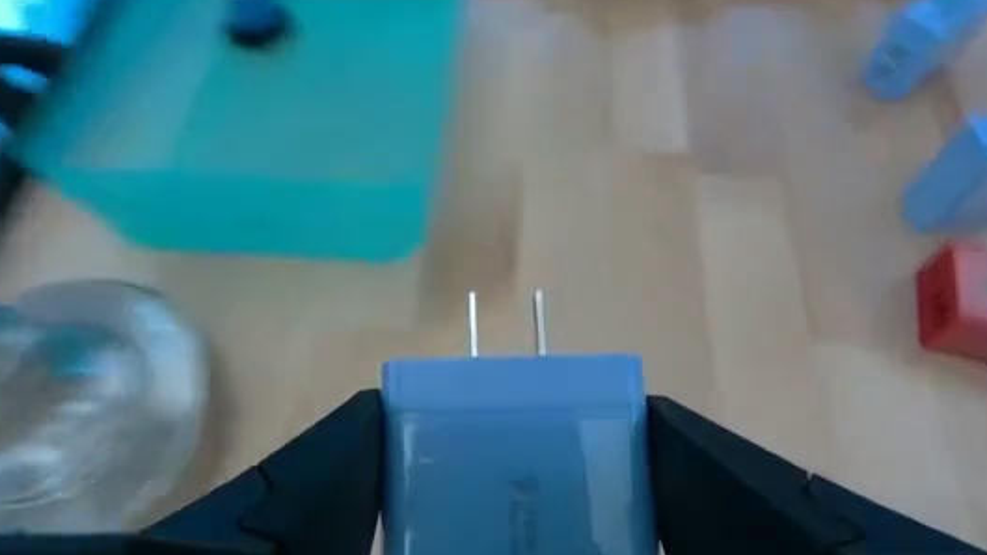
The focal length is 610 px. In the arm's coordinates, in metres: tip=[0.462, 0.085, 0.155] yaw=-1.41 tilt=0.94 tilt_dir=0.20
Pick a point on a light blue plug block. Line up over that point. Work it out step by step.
Light blue plug block: pixel (516, 496)
Spot straight below the gripper: (510, 420)
Offset right in the picture ≈ 0.000 m
Offset up in the picture ≈ -0.016 m
Picture right, in the arm's axes = (cos(yaw), sin(yaw)) = (cos(-1.41), sin(-1.41)) = (0.160, -0.987)
Picture up, in the arm's axes = (-sin(yaw), cos(yaw)) = (0.987, 0.160)
Move = offset right × picture right + offset up × picture up = 0.000 × (0.160, -0.987) + (-0.016) × (0.987, 0.160) = (-0.016, -0.003) m
New position = tip + move = (0.462, 0.085) + (-0.016, -0.003) = (0.446, 0.082) m
Length of the move = √((-0.016)² + (-0.003)²) = 0.016 m
Already lined up (within 0.02 m)? 0.016 < 0.02, so yes
